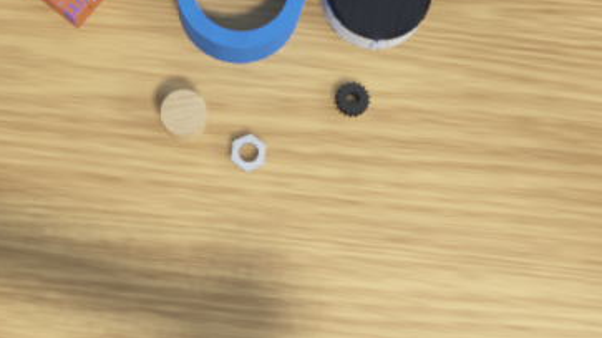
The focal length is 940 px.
| the point at (579, 176) distance from the gear located at (352, 91) | 19.1 centimeters |
| the gear located at (352, 91) depth | 76.3 centimeters |
| the point at (116, 47) depth from viewpoint | 76.2 centimeters |
| sensor-to-point at (188, 189) distance | 75.1 centimeters |
